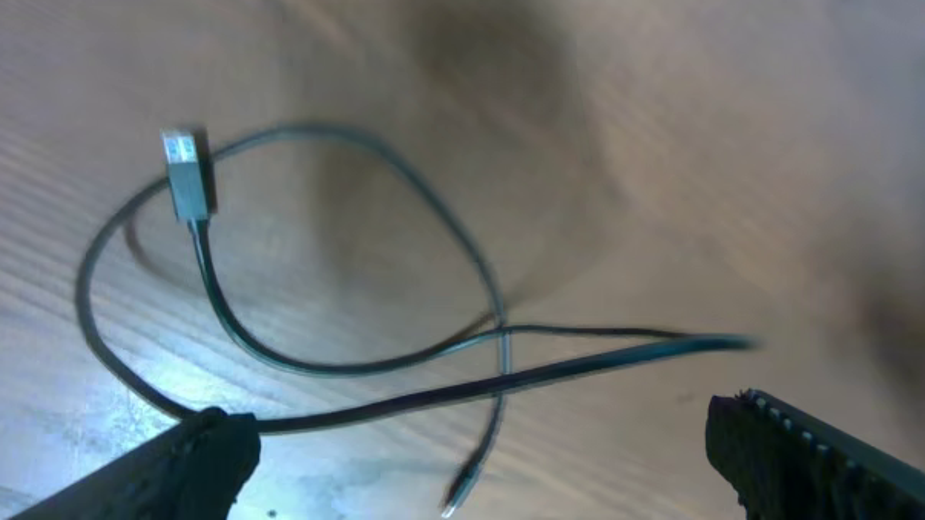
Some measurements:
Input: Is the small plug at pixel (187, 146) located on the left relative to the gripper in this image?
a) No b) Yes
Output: b)
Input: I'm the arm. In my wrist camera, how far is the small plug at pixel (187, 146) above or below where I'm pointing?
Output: up 1.1 cm
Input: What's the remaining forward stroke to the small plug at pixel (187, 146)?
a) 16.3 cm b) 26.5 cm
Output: a)
